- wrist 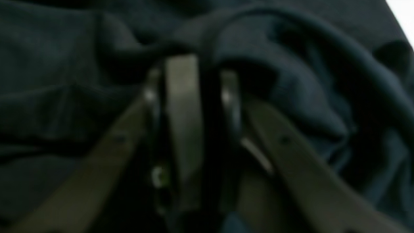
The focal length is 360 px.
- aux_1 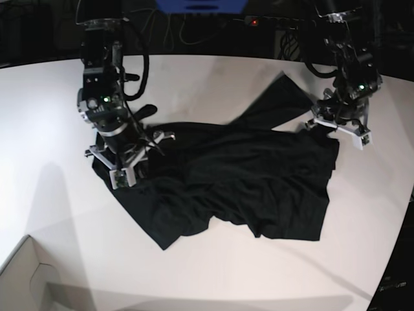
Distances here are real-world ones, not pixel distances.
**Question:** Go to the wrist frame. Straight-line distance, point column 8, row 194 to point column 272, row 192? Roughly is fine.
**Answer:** Approximately 15 cm.

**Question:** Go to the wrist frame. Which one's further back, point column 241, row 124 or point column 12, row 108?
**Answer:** Point column 12, row 108.

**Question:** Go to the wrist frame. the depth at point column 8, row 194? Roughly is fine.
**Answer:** Approximately 17 cm.

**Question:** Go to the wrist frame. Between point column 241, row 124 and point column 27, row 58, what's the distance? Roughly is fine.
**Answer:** Approximately 14 cm.

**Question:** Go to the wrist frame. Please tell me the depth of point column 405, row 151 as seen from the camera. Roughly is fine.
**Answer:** Approximately 16 cm.

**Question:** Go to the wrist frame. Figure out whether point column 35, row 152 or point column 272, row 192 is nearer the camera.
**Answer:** Point column 272, row 192.

